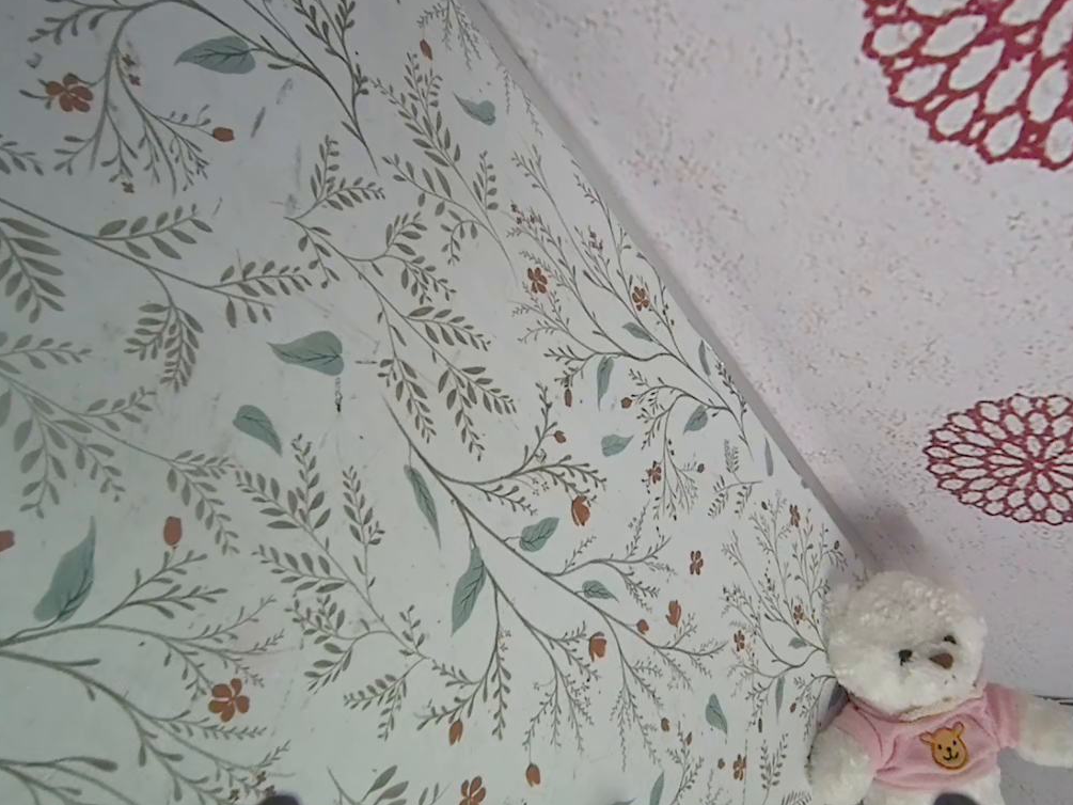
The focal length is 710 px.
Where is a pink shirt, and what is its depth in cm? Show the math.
Pixel: (928, 753)
Endpoints: (864, 749), (1016, 732)
Apparent span = √((1016 - 864)² + (749 - 732)²) = 153 px
Real span ≈ 13.1 cm
Depth = focal length × real span / apparent span = 710 × 13.1 / 153 = 60.8 cm
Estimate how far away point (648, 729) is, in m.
0.45
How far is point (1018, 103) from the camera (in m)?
0.38
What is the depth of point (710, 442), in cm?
53.4
